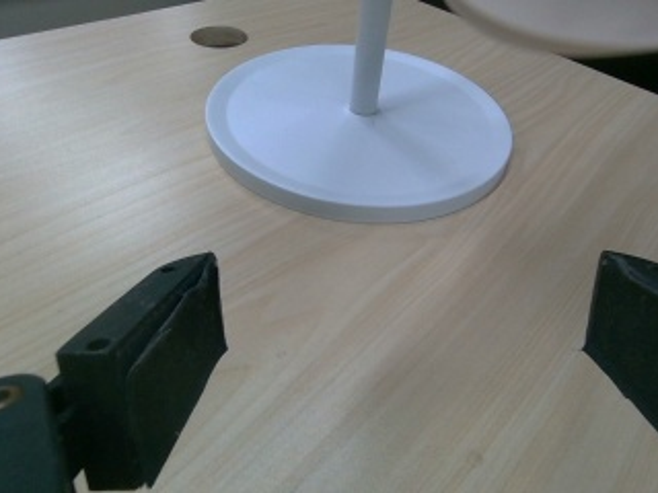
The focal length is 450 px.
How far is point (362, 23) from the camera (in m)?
0.263
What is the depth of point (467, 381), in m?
0.182
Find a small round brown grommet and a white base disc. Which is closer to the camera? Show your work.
Small round brown grommet: at (218, 35), depth ≈ 38.7 cm
White base disc: at (393, 167), depth ≈ 26.3 cm
Depths: 26.3 < 38.7
Closer to the camera: white base disc
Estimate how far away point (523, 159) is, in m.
0.303
